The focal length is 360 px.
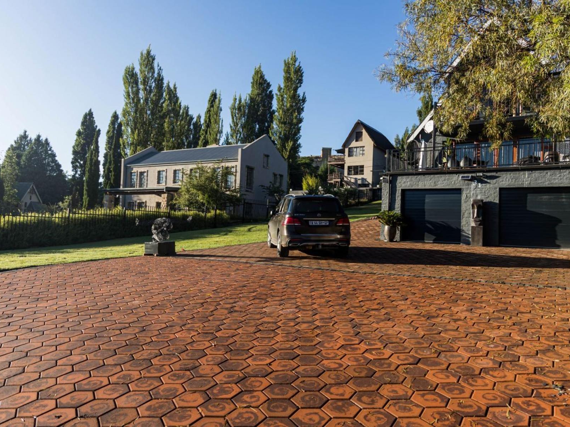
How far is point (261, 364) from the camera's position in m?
3.22

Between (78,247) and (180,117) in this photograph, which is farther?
(180,117)

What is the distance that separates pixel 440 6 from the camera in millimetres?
7817

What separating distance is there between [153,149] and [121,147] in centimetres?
495

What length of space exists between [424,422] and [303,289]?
13.6ft

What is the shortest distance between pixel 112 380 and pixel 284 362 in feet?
4.72

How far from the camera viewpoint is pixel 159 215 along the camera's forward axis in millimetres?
21124

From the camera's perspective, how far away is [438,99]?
9.80 metres

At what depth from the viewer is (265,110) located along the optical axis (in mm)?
54842

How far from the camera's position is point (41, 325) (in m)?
4.34

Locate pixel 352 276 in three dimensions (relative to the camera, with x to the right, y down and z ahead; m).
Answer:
(1.46, 1.36, 7.74)

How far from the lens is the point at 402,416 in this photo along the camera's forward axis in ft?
7.79

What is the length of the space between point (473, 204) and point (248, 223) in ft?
49.6

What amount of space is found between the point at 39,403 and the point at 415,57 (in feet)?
32.0

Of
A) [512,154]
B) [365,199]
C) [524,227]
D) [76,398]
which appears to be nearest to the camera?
[76,398]

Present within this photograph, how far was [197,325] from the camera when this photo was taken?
433 centimetres

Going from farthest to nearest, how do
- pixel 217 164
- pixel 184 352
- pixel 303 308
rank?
pixel 217 164
pixel 303 308
pixel 184 352

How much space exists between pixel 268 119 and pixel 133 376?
55.3 meters

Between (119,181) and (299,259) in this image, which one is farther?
(119,181)

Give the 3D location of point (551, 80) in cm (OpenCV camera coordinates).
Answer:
(559, -278, 753)

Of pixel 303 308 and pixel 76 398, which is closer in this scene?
pixel 76 398

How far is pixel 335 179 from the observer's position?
54220 millimetres

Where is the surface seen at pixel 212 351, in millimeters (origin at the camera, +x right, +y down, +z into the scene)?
(-716, 1352, 3525)
